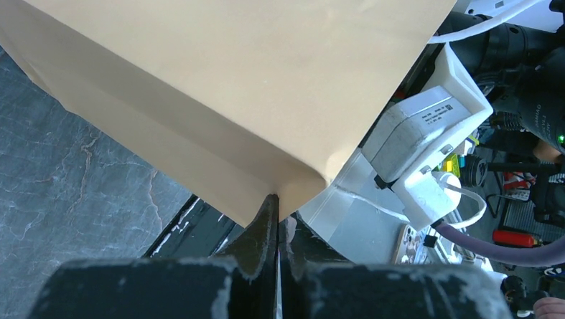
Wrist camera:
The front-to-back separation from the bag at (225,80) back to the spot at (459,134) is 3.0 cm.
The desk at (46,174) and the spot at (151,246) differ in depth, and the closer of them is the desk at (46,174).
Relative to the camera, the spot at (531,171) sits at a depth of 323.3 cm.
The spot at (265,131) appears at a camera distance of 11.1 cm.
Of the spot at (322,201) and the spot at (187,6), the camera is farther from the spot at (322,201).
The scene depth at the spot at (196,27) is 12.4 cm.
